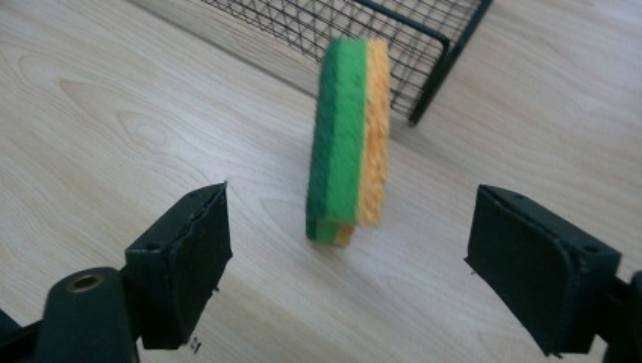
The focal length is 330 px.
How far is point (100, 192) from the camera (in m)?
0.214
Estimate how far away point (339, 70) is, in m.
0.125
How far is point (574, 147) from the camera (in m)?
0.224
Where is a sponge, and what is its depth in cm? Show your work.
Position in the image: (353, 105)
Edges: (313, 137), (385, 144)
Size in the image = √((385 - 313)² + (144 - 137)²) = 72 px
Physical size ≈ 2.7 cm
Depth = focal length · physical size / size in the image = 330 · 2.7 / 72 = 12.4 cm
